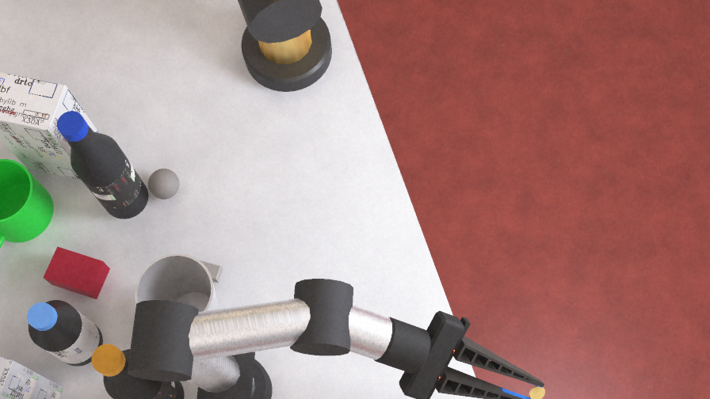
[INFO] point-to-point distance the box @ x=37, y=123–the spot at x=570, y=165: 130 centimetres
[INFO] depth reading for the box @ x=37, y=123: 116 centimetres
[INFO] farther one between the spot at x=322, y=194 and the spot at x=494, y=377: the spot at x=494, y=377
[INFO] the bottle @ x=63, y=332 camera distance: 113 centimetres
